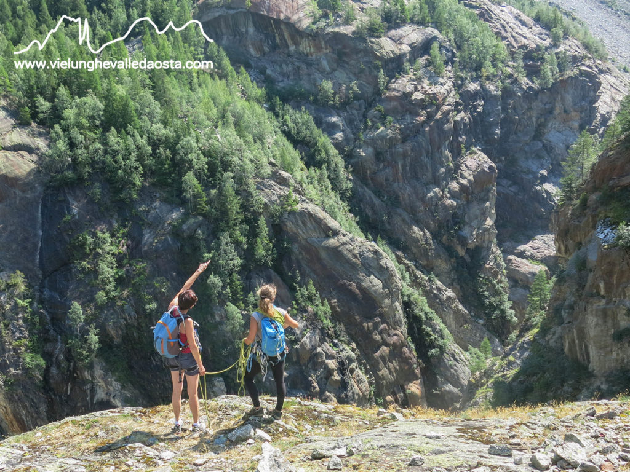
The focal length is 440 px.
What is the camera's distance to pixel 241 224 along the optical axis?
1415 inches

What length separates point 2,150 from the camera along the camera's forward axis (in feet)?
100

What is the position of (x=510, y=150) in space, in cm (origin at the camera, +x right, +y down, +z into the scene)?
(3518, -1541, 7962)

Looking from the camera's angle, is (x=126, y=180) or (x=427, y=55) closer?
(x=126, y=180)

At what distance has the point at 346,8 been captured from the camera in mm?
71562

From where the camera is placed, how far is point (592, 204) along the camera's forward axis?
23547 mm

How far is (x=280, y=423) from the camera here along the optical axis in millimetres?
9648

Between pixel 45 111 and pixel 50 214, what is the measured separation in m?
8.95

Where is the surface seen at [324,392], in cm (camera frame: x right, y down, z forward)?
(67, 1093, 3095)

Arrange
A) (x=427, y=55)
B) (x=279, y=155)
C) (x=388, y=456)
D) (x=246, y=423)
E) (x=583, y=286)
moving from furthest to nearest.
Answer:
(x=427, y=55) > (x=279, y=155) > (x=583, y=286) > (x=246, y=423) > (x=388, y=456)

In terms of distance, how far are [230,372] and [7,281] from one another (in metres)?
15.0

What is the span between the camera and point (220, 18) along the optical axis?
226ft

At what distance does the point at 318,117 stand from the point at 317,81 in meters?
6.57

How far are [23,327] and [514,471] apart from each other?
28.8 m

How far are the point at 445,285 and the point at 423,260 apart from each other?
5034 millimetres

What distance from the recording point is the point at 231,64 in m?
66.6

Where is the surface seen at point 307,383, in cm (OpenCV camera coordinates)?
(-49, 1025, 3072)

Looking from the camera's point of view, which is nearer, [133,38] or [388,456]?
[388,456]

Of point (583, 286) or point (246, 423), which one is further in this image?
point (583, 286)

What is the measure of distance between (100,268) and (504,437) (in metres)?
27.7

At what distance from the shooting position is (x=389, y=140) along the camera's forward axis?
64.3 meters

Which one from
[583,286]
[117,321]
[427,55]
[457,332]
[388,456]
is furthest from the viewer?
[427,55]

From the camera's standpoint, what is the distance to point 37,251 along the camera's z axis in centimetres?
2945
